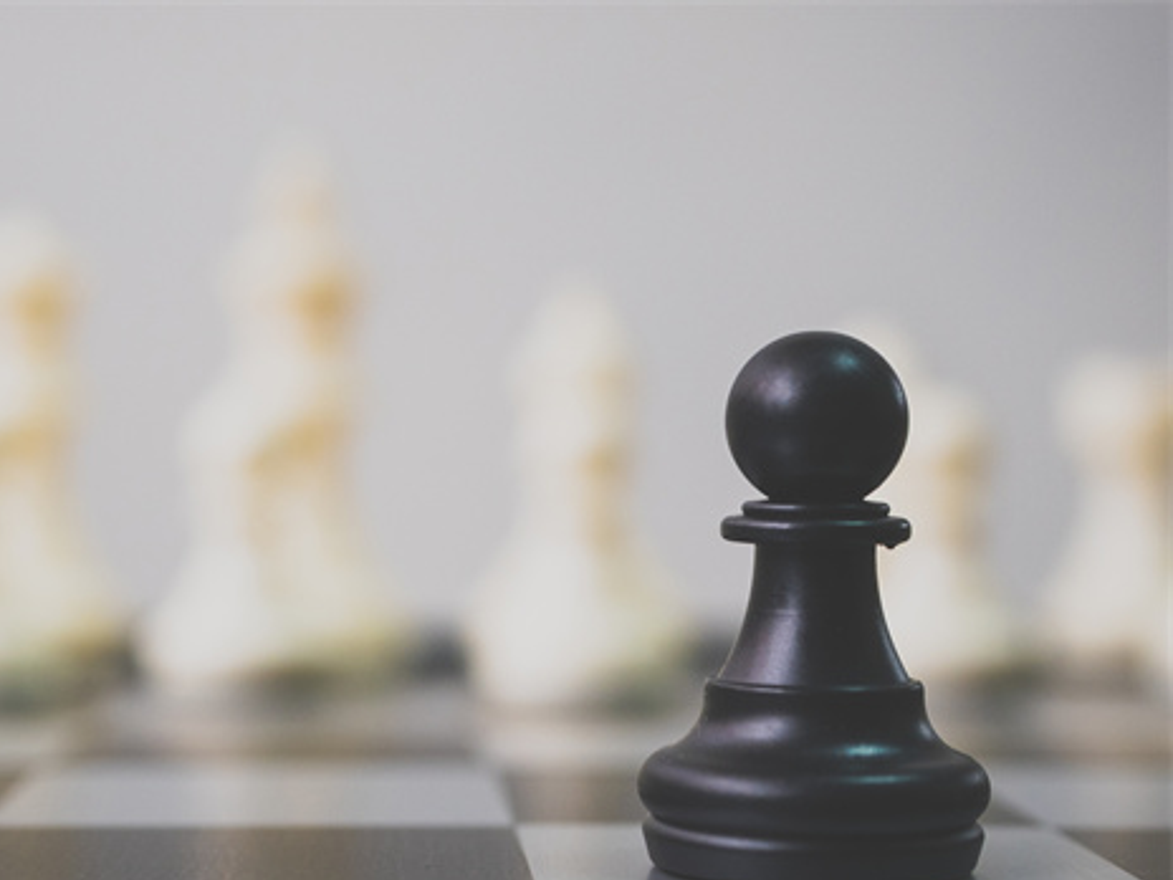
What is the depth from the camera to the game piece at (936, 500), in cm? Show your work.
Opposite edges: (890, 325), (937, 685)
True size parallel to the image plane ~ 5.5 cm
Size in the image = sqrt((937 - 890)**2 + (685 - 325)**2) = 363 px
Focal length ~ 2630 px
Distance = focal length * true size / size in the image = 2630 * 5.5 / 363 = 39.8 cm
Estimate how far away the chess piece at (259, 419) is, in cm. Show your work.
Opposite edges: (272, 164), (338, 671)
True size parallel to the image plane ~ 7.6 cm
Size in the image = sqrt((338 - 272)**2 + (671 - 164)**2) = 511 px
Distance = focal length * true size / size in the image = 2630 * 7.6 / 511 = 39.1 cm
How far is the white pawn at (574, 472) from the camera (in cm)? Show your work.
Opposite edges: (553, 293), (638, 699)
True size parallel to the image plane ~ 6.2 cm
Size in the image = sqrt((638 - 553)**2 + (699 - 293)**2) = 415 px
Distance = focal length * true size / size in the image = 2630 * 6.2 / 415 = 39.3 cm
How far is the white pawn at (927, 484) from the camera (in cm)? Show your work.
Opposite edges: (897, 329), (945, 684)
True size parallel to the image plane ~ 5.4 cm
Size in the image = sqrt((945 - 897)**2 + (684 - 329)**2) = 358 px
Distance = focal length * true size / size in the image = 2630 * 5.4 / 358 = 39.7 cm
